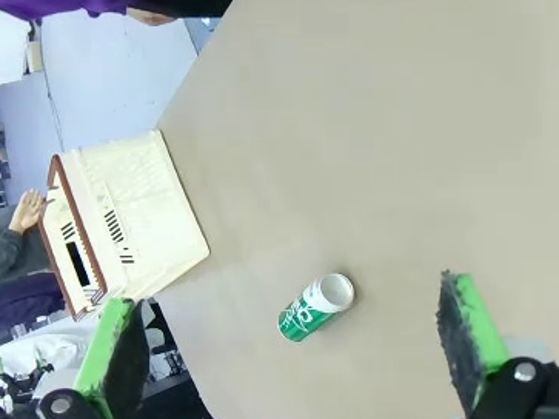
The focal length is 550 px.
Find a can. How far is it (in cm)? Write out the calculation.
Position in the image: (328, 294)
Opposite edges: (304, 290), (326, 321)
Span in pixels = √((326 - 304)² + (321 - 290)²) = 38 px
Physical span ≈ 4.7 cm
Distance from the camera = focal length · physical span / span in pixels = 550 · 4.7 / 38 = 68.0 cm
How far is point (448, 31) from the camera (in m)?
0.481
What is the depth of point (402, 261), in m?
0.592
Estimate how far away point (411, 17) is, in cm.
51.1
